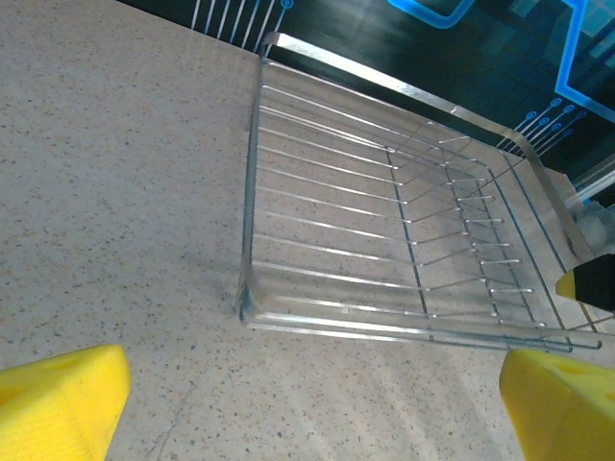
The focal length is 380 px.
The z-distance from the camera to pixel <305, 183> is 0.456 m.
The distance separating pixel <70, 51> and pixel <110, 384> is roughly 0.452 m.
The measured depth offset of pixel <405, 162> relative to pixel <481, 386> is 0.172 m.
